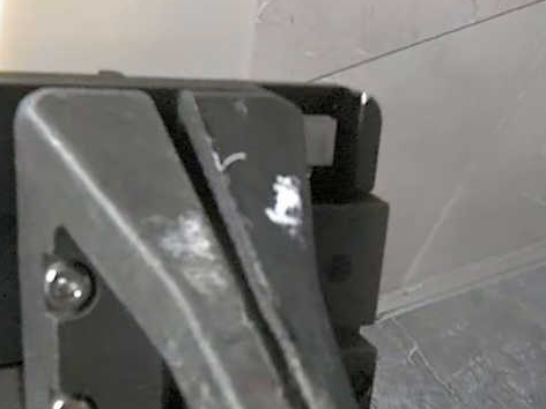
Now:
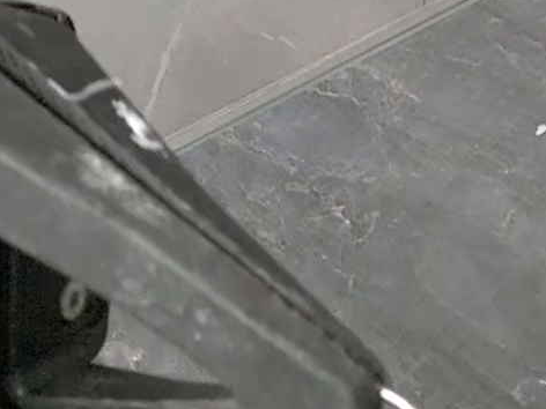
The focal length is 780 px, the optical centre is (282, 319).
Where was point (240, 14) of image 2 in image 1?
[518, 180]
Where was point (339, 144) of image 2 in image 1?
out of view
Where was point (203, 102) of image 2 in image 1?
[471, 251]
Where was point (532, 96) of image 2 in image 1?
out of view
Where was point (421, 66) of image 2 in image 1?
out of view
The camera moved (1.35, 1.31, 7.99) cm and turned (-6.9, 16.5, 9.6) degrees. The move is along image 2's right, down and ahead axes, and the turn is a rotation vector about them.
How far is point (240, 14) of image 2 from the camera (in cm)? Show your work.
Match in image 1: (518, 180)
Lens distortion: small, but non-square pixels can throw off triangulation
Depth by eye ≈ 64.5 cm
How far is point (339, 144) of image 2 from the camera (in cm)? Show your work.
Match in image 1: out of view, so can't triangulate
Depth by eye ≈ 56.9 cm
